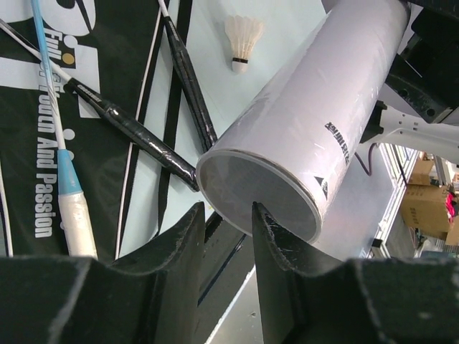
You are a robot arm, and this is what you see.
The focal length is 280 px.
Assuming the fingertips can cover 45cm in a straight line, is the black-wrapped racket handle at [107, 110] too far for them to reach?
A: No
B: Yes
A
relative to the black-wrapped racket handle, is the white shuttlecock left or right in the picture?
A: left
B: right
B
To place the black-wrapped racket handle at the white shuttlecock, would a person move it down or up in the picture?
A: up
B: down
A
Moving forward 80cm, would the gripper's fingertips go farther than the white shuttlecock?
A: Yes
B: No
A
